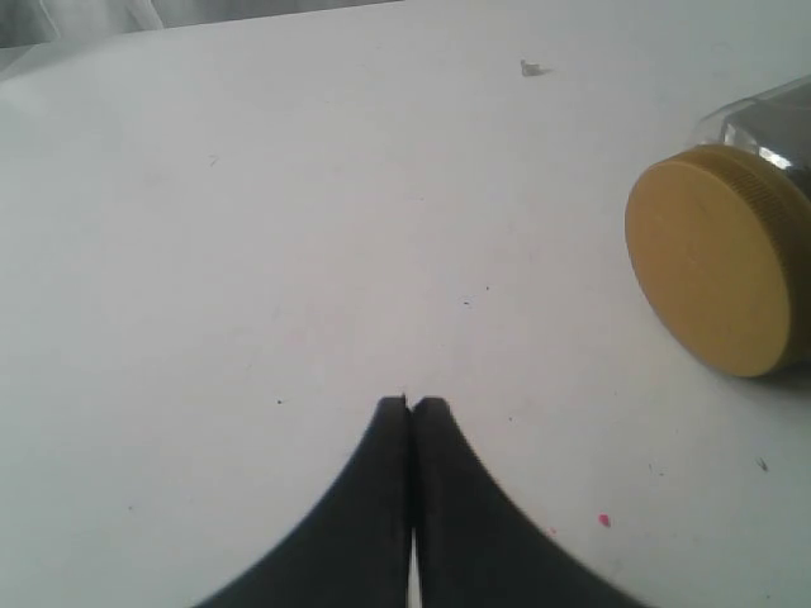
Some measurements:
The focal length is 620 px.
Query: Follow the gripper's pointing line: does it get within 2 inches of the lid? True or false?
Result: false
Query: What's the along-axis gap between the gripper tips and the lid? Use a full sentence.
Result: The fingertips would come level with the lid after a forward move of 4.6 inches.
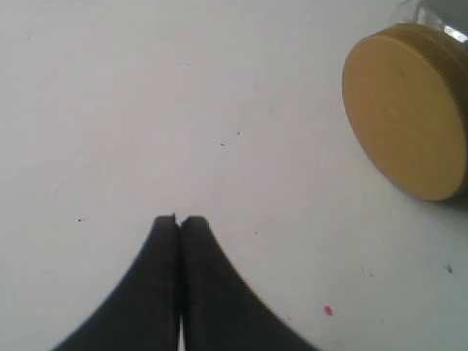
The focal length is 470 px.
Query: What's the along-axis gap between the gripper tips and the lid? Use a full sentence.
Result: The fingertips would come level with the lid after a forward move of 4.6 inches.
